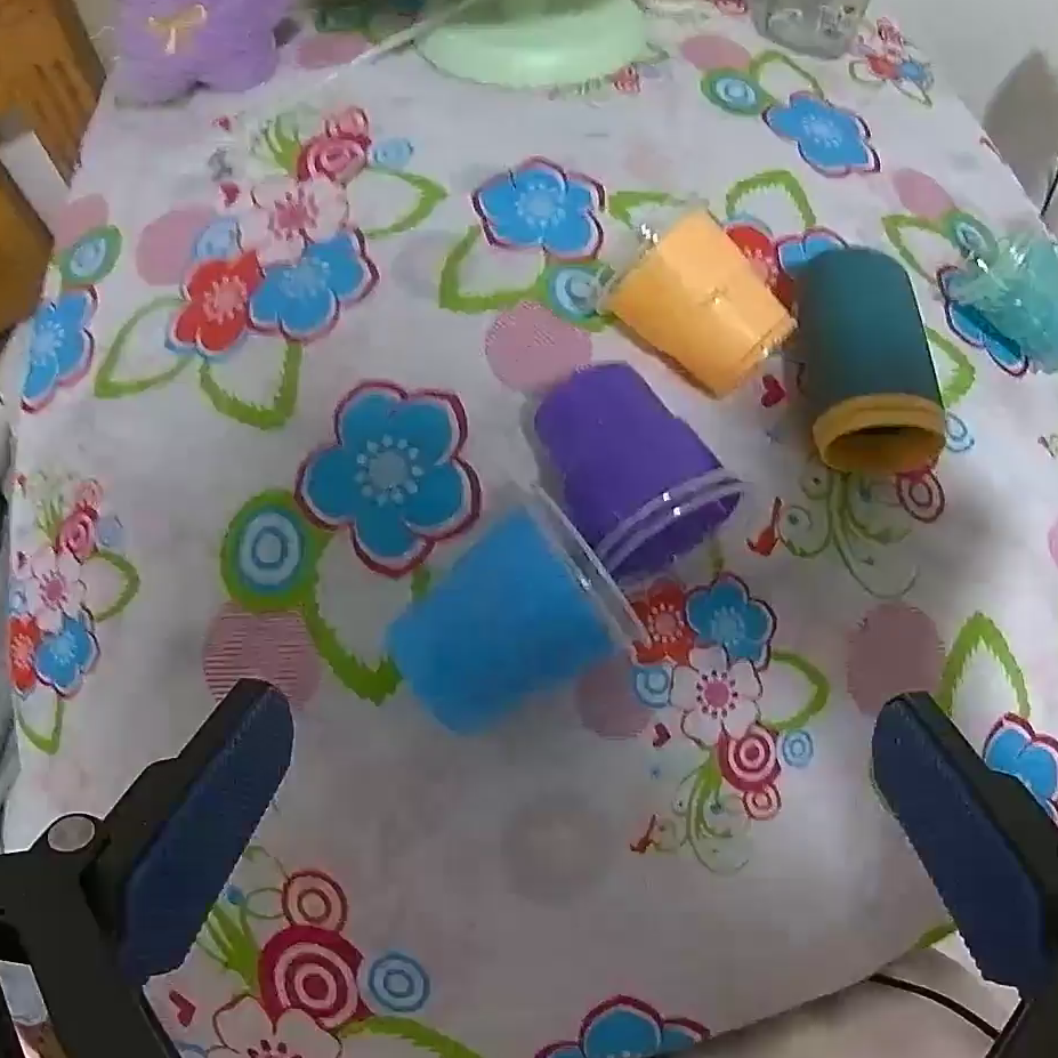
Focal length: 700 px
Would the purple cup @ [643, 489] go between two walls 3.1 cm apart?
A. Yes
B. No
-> B
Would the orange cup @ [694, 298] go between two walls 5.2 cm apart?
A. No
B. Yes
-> A
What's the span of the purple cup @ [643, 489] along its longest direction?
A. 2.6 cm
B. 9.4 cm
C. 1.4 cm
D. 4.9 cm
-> B
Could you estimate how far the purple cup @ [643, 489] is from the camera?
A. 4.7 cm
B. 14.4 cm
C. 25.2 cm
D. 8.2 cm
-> C
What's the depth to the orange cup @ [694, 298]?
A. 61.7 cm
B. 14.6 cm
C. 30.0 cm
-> C
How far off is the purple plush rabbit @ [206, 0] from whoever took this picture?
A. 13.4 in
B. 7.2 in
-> A
